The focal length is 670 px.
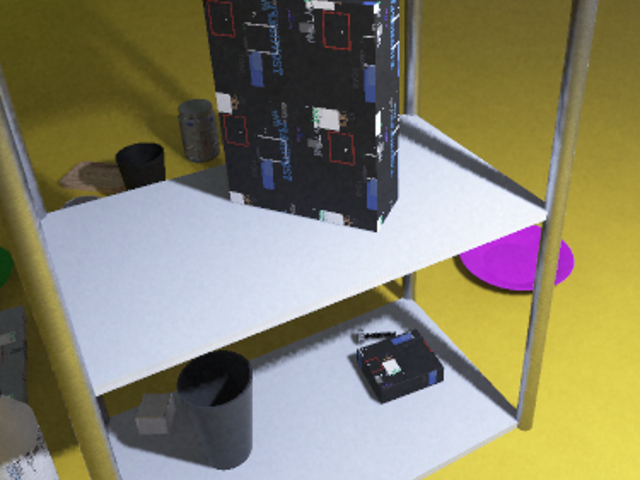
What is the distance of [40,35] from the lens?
207.7 centimetres

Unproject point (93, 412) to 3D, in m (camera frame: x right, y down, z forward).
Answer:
(-0.157, 0.118, 0.494)

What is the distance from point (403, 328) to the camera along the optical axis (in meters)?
0.941

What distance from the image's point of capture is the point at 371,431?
81.2 centimetres

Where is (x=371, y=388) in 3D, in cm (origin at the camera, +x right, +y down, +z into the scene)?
(6.6, 18.2, 86.2)

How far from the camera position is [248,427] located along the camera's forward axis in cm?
76.5

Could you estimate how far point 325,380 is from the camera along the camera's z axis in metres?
0.878

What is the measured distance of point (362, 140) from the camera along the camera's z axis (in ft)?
1.857

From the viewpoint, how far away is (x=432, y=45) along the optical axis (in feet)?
6.048

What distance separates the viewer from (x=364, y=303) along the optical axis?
39.43 inches

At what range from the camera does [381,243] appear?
605 mm
